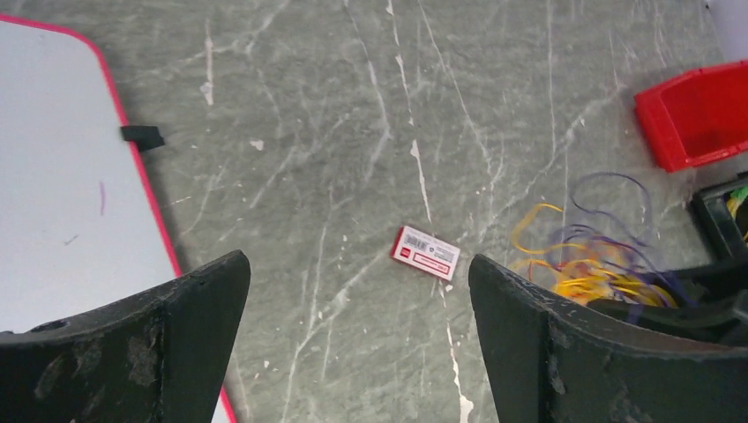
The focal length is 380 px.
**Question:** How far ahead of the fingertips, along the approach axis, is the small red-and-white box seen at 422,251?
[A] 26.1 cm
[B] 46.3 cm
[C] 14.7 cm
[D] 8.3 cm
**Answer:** [C]

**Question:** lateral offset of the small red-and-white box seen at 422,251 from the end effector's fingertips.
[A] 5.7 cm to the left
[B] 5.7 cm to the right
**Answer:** [B]

